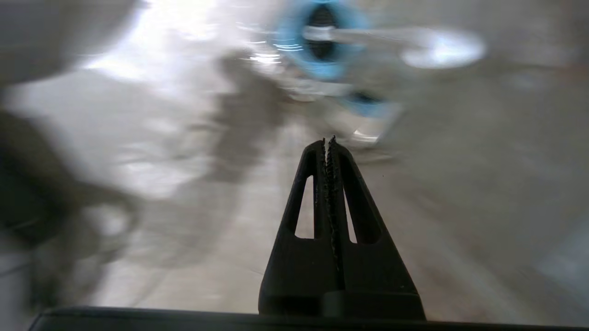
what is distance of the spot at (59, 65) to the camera 19 in
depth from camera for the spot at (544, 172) 34 in
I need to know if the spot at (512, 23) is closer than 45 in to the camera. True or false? true
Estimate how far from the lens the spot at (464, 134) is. 31 in
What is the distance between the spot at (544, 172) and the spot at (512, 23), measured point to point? 18 in
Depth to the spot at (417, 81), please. 26 in
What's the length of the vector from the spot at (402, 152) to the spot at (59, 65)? 28 in
